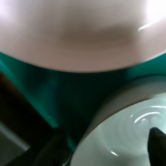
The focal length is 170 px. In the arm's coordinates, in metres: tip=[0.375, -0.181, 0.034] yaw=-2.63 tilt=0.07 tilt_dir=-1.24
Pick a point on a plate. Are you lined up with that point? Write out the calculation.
Plate: at (97, 25)
Where the gripper would land: (106, 109)
Offset right in the picture ≈ -0.005 m
Offset up in the picture ≈ 0.058 m
Picture right, in the arm's axes = (cos(yaw), sin(yaw)) = (cos(-2.63), sin(-2.63)) = (-0.872, -0.490)
Picture up, in the arm's axes = (-sin(yaw), cos(yaw)) = (0.490, -0.872)
Move = offset right · picture right + offset up · picture up = -0.005 · (-0.872, -0.490) + 0.058 · (0.490, -0.872) = (0.033, -0.048) m
Goal = tip + move = (0.375, -0.181) + (0.033, -0.048) = (0.408, -0.229) m
Distance to move = √(0.033² + (-0.048)²) = 0.058 m
Lined up (within 0.02 m)? 0.058 ≥ 0.02, so no
